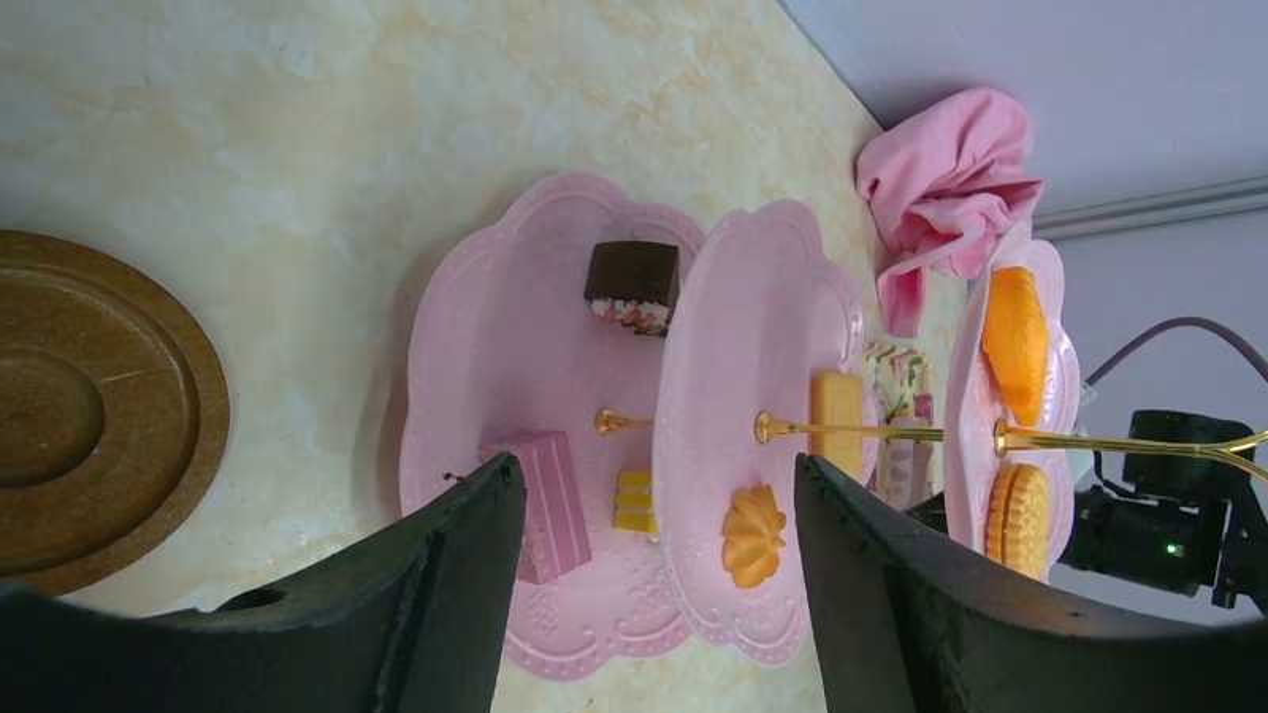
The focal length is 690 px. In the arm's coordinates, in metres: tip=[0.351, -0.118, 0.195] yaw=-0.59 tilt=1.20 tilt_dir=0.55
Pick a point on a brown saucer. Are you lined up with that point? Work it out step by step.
Brown saucer: at (70, 420)
Spot straight below the gripper: (325, 470)
Gap right in the picture: about -0.082 m
Gap up in the picture: about 0.015 m
Picture right, in the arm's axes = (cos(yaw), sin(yaw)) = (cos(-0.59), sin(-0.59)) = (0.831, -0.556)
Picture up, in the arm's axes = (-sin(yaw), cos(yaw)) = (0.556, 0.831)
Move = gap right * picture right + gap up * picture up = -0.082 * (0.831, -0.556) + 0.015 * (0.556, 0.831) = (-0.060, 0.058) m
Goal = tip + move = (0.351, -0.118) + (-0.060, 0.058) = (0.291, -0.060) m
Distance to move = sqrt((-0.060)^2 + 0.058^2) = 0.083 m
Lined up (within 0.02 m)? 0.083 >= 0.02, so no
